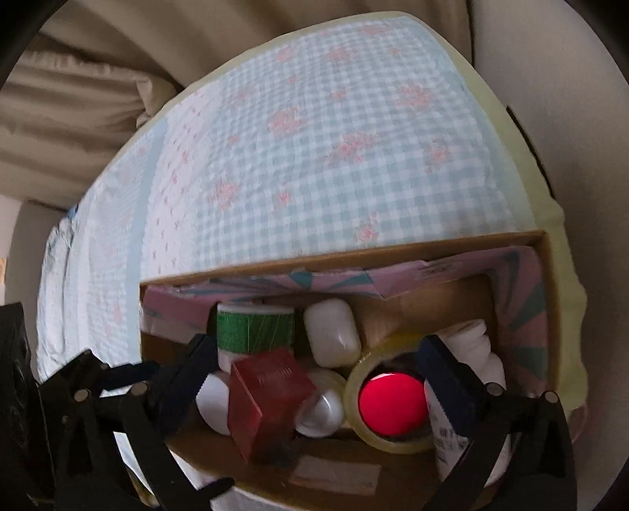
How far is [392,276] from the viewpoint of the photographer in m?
0.128

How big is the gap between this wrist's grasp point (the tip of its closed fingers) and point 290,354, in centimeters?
4.0

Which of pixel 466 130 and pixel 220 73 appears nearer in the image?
pixel 466 130

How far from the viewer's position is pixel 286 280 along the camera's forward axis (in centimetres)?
15.1

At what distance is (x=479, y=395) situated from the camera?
2.46 inches

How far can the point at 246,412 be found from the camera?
130 mm

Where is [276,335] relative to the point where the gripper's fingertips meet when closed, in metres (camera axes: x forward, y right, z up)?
(0.058, -0.032, -0.017)

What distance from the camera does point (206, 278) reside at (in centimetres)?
15.2

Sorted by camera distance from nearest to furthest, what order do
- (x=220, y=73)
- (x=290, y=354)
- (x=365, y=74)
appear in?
(x=290, y=354)
(x=365, y=74)
(x=220, y=73)

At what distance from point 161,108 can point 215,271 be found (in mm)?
673

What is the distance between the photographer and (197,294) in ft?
0.693

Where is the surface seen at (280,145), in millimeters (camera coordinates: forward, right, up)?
(261, -41, 146)

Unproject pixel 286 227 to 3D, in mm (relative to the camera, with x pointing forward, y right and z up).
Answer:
(241, -28, 41)

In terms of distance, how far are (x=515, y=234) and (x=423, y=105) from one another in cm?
20.2

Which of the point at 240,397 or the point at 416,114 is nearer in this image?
the point at 240,397

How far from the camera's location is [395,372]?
144mm

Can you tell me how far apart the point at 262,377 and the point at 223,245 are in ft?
0.599

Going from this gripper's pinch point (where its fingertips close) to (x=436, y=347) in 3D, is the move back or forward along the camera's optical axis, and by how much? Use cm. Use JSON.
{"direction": "back", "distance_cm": 3.4}

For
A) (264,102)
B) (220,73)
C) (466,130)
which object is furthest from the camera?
(220,73)

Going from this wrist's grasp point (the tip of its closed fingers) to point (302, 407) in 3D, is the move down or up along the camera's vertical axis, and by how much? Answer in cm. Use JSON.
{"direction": "down", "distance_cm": 6.2}

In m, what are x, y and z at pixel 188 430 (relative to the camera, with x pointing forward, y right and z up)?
(0.185, -0.132, -0.170)

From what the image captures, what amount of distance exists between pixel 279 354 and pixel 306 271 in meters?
0.066

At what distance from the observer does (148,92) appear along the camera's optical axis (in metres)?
0.407

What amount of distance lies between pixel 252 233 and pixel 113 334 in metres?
0.425

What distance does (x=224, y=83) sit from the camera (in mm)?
344

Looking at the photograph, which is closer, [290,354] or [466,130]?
[290,354]

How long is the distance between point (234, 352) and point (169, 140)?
18.11 inches
